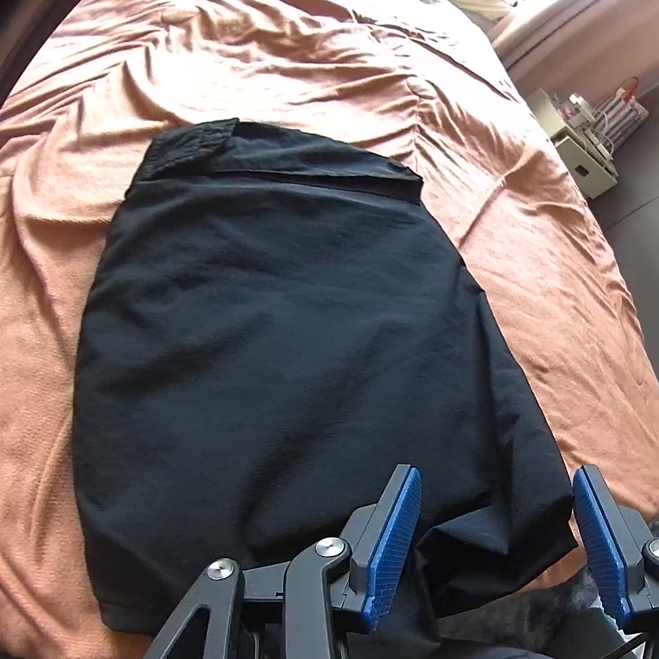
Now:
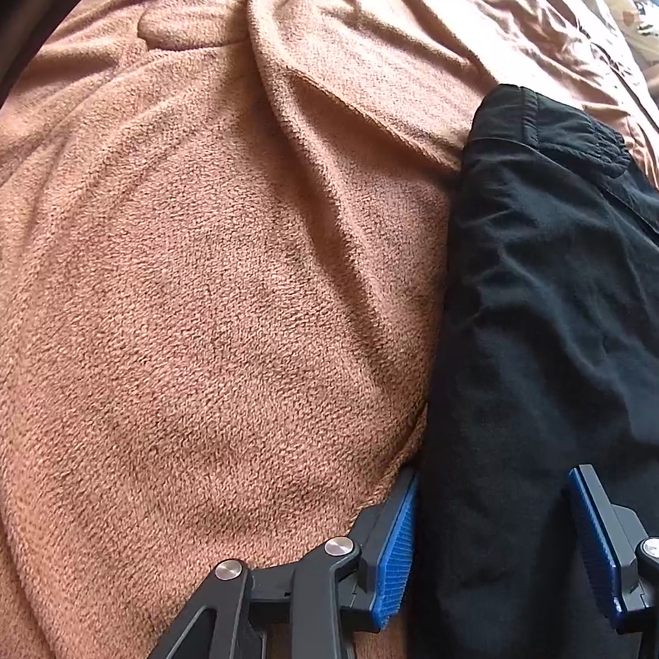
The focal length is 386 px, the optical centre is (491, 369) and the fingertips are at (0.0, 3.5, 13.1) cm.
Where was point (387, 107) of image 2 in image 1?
[88, 200]
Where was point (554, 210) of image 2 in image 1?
[142, 216]
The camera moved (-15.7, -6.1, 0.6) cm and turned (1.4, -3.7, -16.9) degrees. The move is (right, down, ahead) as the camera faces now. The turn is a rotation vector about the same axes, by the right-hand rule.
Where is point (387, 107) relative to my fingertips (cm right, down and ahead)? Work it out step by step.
In image 1: (88, 200)
Lens distortion: too large to triangulate
Depth ≈ 12.3 cm
Right of the camera ≈ -4.1 cm
Down from the camera ≈ -10.4 cm
Offset = (right, down, depth) − fingertips = (-4.1, -10.4, 12.3) − (0.0, 3.5, 13.1) = (-4.1, -13.9, -0.8) cm
Is that point where the fingertips would close? no
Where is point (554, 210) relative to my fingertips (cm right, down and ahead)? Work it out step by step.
In image 1: (142, 216)
Lens distortion: too large to triangulate
Depth ≈ 13.8 cm
Right of the camera ≈ 2.4 cm
Down from the camera ≈ -6.1 cm
Offset = (right, down, depth) − fingertips = (2.4, -6.1, 13.8) − (0.0, 3.5, 13.1) = (2.4, -9.6, 0.7) cm
Is that point where the fingertips would close? no
